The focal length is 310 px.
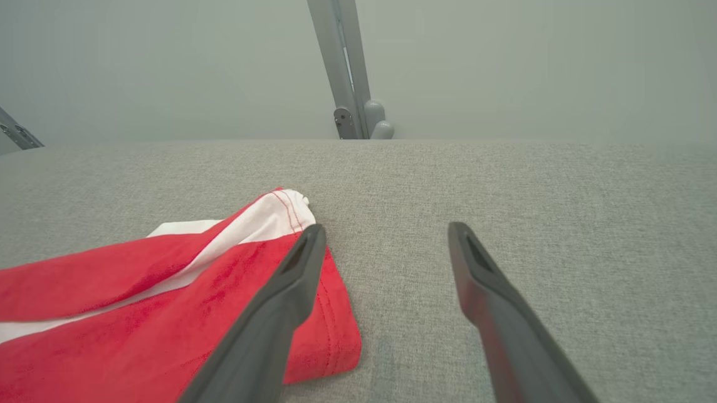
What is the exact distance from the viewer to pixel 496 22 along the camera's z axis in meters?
0.434

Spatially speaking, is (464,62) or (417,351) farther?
(464,62)

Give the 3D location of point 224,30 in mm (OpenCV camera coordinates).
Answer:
(-226, -288, 527)

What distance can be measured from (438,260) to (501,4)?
41.2 centimetres

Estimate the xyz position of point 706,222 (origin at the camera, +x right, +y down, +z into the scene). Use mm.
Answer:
(233, 14, 185)

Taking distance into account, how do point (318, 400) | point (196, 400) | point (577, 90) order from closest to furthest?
point (196, 400)
point (318, 400)
point (577, 90)

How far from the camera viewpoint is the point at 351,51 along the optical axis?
520 millimetres

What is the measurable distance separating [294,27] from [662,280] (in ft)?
1.788

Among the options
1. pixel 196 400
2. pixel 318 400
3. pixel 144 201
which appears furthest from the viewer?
pixel 144 201

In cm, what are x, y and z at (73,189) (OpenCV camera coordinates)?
(-29.8, -1.3, 32.6)

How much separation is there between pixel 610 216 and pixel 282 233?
0.225m

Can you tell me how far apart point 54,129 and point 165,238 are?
35.61 inches

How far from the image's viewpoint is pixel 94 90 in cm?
68.3

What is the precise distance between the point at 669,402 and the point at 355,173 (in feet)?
0.783

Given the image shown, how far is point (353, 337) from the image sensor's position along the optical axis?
0.529 ft

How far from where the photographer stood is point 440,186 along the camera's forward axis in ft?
0.793

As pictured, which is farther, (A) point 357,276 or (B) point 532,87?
(B) point 532,87

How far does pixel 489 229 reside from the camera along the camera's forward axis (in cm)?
20.6

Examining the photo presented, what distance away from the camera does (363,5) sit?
1.516 ft

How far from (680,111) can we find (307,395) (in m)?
0.667

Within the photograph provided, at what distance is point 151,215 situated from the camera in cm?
27.2

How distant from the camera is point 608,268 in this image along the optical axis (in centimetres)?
17.5

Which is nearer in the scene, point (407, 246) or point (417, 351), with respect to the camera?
point (417, 351)
